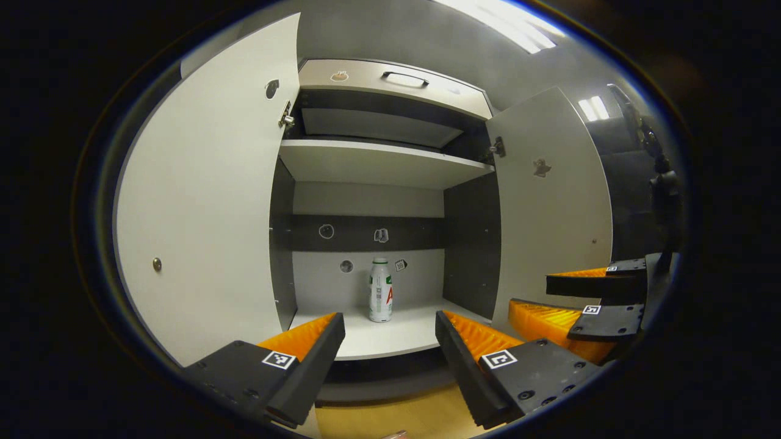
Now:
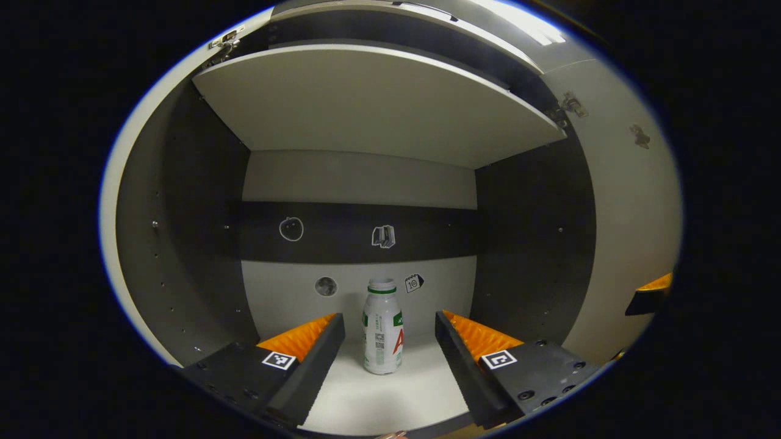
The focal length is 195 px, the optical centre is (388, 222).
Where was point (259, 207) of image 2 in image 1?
[304, 218]
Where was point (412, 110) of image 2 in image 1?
[394, 168]
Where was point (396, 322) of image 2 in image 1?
[388, 281]
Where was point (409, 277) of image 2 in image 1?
[397, 261]
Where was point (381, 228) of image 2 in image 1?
[379, 230]
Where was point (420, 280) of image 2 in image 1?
[404, 263]
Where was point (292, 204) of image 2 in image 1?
[326, 216]
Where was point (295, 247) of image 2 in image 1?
[327, 242]
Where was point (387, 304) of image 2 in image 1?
[382, 271]
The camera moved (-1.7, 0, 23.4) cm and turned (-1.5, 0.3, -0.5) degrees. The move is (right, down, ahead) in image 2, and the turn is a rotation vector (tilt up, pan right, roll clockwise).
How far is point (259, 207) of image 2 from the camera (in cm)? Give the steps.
Match in image 1: (304, 218)
Lens distortion: too large to triangulate
Depth by eye ~ 28.6 cm
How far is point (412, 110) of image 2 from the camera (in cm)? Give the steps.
Match in image 1: (394, 168)
Lens distortion: too large to triangulate
Depth by eye ~ 19.9 cm
